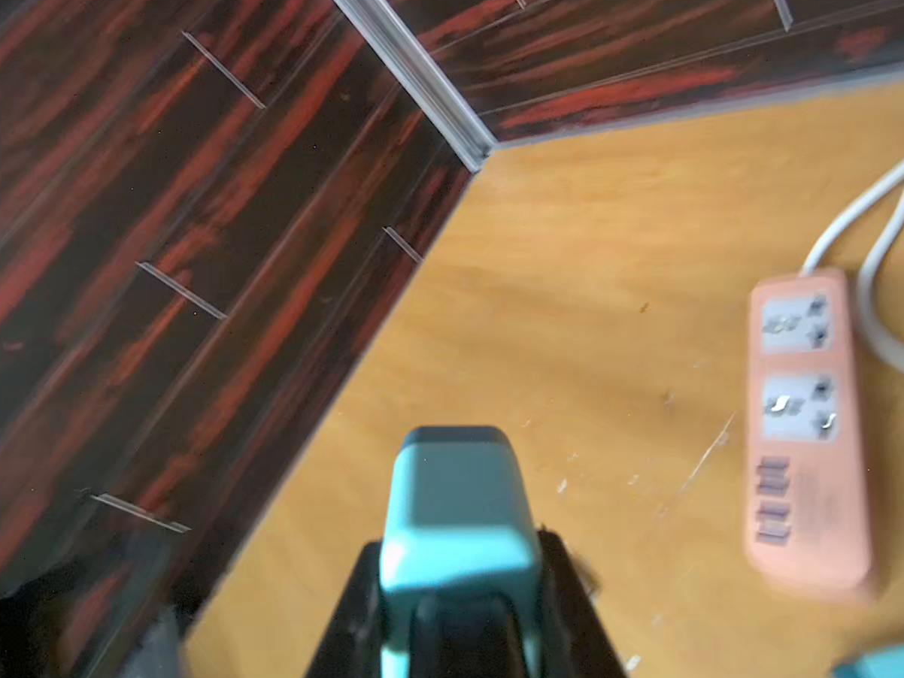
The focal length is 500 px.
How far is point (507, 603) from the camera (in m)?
0.071
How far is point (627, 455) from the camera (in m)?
0.347
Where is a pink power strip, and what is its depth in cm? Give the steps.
Position in the image: (808, 519)
Edge pixels: (788, 278), (812, 595)
Apparent size = √((812 − 788)² + (595 − 278)²) = 318 px
True size ≈ 16.1 cm
Depth = focal length × true size ÷ apparent size = 500 × 16.1 ÷ 318 = 25.3 cm
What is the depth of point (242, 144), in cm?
63.0
